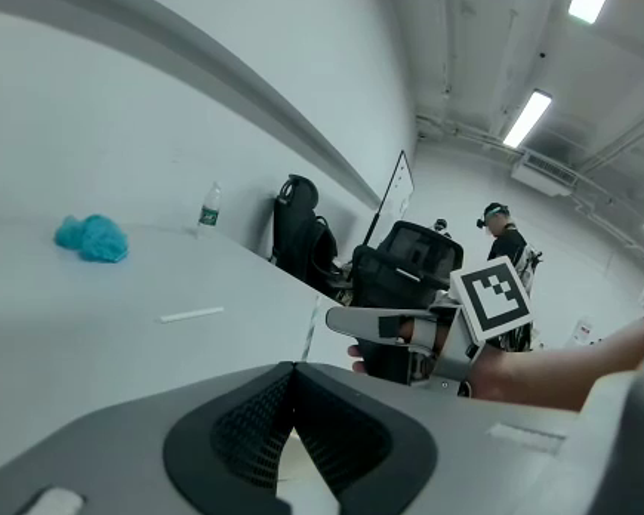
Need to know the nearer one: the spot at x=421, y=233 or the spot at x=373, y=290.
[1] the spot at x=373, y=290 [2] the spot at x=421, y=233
[2]
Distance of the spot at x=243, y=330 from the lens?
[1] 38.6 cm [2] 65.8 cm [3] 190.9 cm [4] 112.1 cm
[1]
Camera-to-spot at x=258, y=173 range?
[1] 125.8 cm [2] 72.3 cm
[1]
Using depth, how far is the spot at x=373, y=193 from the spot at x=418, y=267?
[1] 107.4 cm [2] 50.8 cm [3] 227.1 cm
[3]
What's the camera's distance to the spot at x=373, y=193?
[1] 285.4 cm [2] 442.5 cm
[1]
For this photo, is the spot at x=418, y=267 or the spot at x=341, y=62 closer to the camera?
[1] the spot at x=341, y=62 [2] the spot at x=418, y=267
[2]
